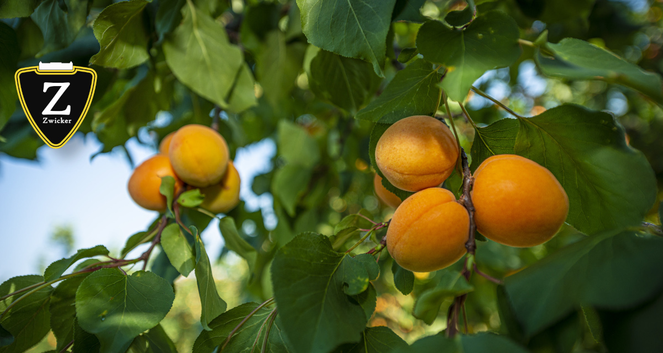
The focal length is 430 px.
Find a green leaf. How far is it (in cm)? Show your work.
Pixel: (590, 165)
Opposite edges: (539, 115), (642, 217)
Apparent span = sqrt((642 - 539)^2 + (217 - 115)^2) = 145 px
True span: about 7.6 cm
Distance from the camera = focal length * true span / apparent span = 430 * 7.6 / 145 = 22.5 cm
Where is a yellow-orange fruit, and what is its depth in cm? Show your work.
Pixel: (517, 201)
Opposite edges: (476, 171), (558, 230)
Apparent span = sqrt((558 - 476)^2 + (230 - 171)^2) = 101 px
True span: about 4.9 cm
Distance from the camera = focal length * true span / apparent span = 430 * 4.9 / 101 = 20.9 cm
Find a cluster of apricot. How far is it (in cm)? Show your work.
Pixel: (437, 210)
Opposite edges: (374, 180), (564, 218)
Apparent span = sqrt((564 - 374)^2 + (218 - 180)^2) = 194 px
True span: about 9.8 cm
Distance from the camera = focal length * true span / apparent span = 430 * 9.8 / 194 = 21.7 cm
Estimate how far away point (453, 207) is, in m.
0.215
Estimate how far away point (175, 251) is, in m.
0.324
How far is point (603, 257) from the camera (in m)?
0.182
